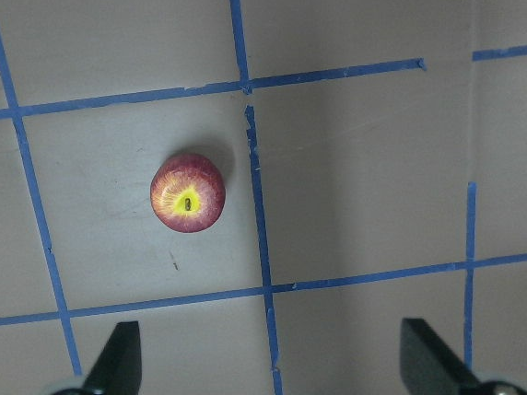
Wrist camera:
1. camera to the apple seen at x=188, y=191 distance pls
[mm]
Close to 403 mm.
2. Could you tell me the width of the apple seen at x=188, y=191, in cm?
Just about 7.4 cm.
